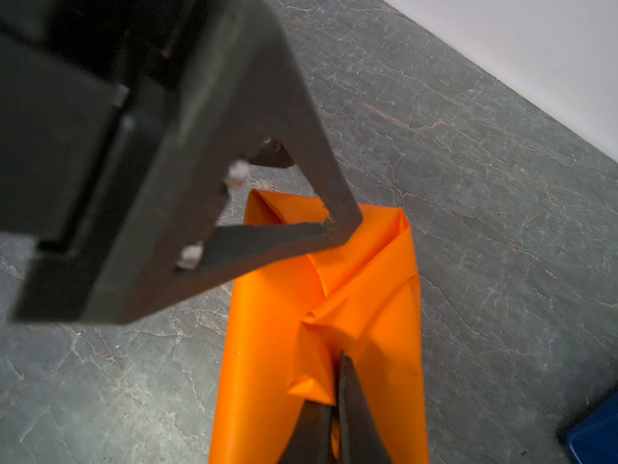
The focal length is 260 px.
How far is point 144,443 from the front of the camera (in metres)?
0.206

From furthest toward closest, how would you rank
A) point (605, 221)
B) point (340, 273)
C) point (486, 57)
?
point (486, 57), point (605, 221), point (340, 273)

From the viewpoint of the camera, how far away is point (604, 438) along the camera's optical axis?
17.3 cm

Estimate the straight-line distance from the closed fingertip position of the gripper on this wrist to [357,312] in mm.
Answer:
22

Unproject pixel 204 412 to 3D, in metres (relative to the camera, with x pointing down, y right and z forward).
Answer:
(0.128, -0.078, 0.212)

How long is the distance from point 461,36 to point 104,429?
595 mm

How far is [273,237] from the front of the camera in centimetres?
8.6

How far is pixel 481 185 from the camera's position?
0.931 feet

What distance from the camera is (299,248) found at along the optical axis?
0.093 m

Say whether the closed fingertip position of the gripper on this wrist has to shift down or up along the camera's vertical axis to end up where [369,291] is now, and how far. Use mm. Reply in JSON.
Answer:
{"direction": "up", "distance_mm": 25}

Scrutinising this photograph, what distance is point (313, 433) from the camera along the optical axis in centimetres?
6.3

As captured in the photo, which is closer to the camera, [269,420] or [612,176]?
[269,420]

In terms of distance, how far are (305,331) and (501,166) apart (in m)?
0.327

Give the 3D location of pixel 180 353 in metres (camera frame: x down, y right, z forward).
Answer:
(0.093, -0.103, 0.227)

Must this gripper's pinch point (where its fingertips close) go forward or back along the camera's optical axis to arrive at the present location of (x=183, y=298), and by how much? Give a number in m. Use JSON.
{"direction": "back", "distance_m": 0.027}

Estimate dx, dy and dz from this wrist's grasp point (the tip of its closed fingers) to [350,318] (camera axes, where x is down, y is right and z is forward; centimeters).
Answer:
(-1.7, 0.8, 0.3)

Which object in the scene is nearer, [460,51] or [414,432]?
[414,432]

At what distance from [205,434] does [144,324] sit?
0.314ft

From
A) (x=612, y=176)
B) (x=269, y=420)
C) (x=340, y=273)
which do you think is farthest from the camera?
(x=612, y=176)

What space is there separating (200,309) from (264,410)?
0.173 meters

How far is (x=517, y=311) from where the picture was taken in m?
0.232

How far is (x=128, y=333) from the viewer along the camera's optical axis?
0.234 m

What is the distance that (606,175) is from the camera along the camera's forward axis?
287 mm

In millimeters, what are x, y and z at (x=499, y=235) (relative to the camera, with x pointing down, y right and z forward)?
(3, 205, 261)

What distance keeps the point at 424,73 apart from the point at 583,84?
202 mm

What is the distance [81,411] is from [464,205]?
377 mm

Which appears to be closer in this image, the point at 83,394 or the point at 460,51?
the point at 83,394
